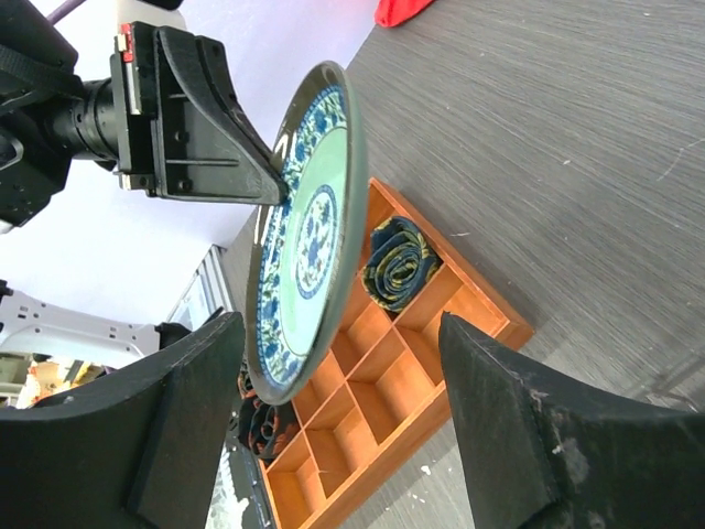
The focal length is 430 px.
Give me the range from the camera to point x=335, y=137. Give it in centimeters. From the lens, point x=335, y=137 is about 19 centimeters away.
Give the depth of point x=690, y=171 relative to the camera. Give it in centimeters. From where the picture was taken, point x=690, y=171 is about 33 centimeters away.
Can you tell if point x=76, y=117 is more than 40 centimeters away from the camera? No
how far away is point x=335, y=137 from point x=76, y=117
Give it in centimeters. The distance separating point x=76, y=117 and point x=335, y=137 is roughly 21 centimeters.
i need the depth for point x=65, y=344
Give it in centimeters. The depth of point x=65, y=344 is 53 centimeters.
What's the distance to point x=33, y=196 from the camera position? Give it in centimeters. Point x=33, y=196 appears at a camera distance of 33 centimeters.
